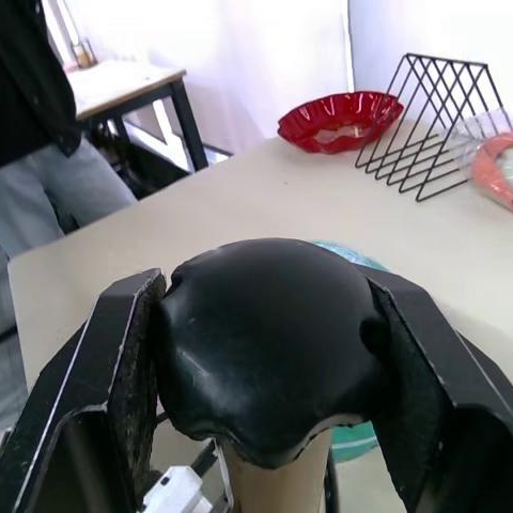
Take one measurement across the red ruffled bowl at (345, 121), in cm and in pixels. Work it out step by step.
Real size ≈ 22.9 cm
Edge pixels: (279, 133), (402, 111)
Apparent size = √((402 - 279)² + (133 - 111)²) = 125 px
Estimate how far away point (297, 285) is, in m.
0.072
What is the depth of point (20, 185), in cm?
101.6
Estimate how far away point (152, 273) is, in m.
0.086
